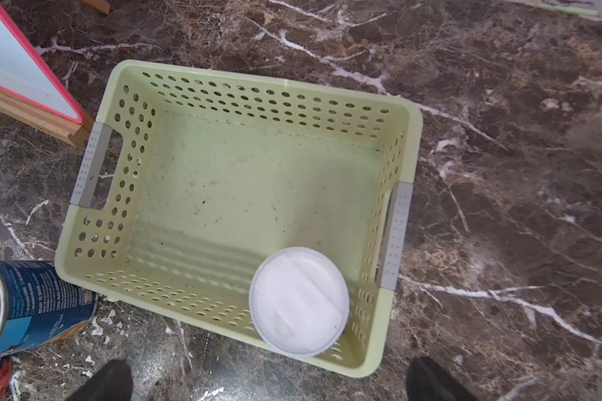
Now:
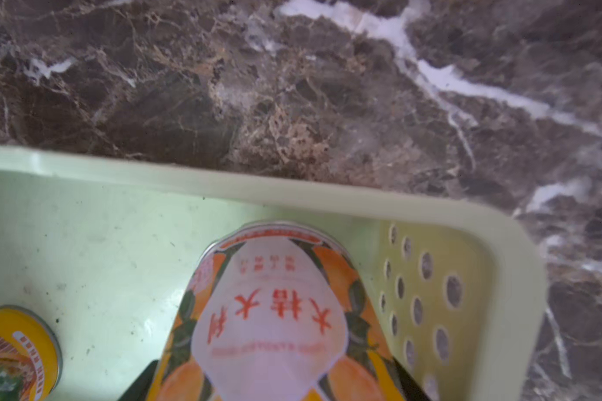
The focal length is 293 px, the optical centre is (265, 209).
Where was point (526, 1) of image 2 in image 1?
[426, 77]
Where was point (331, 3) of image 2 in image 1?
[355, 73]
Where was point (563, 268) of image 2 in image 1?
[456, 176]
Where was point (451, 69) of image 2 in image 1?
[401, 97]
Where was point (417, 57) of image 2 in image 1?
[388, 92]
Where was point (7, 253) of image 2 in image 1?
[188, 166]
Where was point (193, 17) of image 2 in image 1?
[300, 74]
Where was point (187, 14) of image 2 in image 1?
[299, 73]
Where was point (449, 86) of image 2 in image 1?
[401, 103]
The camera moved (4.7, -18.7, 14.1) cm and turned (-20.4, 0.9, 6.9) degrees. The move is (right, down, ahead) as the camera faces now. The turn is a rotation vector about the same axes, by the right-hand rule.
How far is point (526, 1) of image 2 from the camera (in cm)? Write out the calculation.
In image 1: (426, 77)
Lens distortion: small, but non-square pixels can throw off triangulation
Depth by eye: about 11.8 cm
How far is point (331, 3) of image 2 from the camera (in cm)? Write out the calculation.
In image 1: (355, 73)
Lens distortion: small, but non-square pixels can throw off triangulation
Depth by eye: about 12.9 cm
